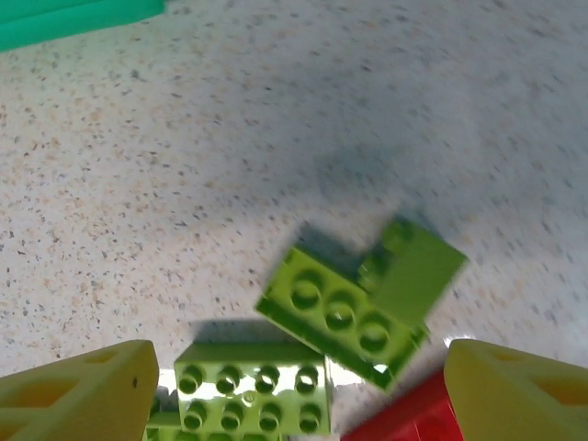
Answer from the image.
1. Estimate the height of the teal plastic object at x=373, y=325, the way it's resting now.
As it sits, the teal plastic object at x=373, y=325 is 0.032 m tall.
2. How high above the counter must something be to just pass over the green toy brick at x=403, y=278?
The top of the green toy brick at x=403, y=278 is 0.032 m above the counter.
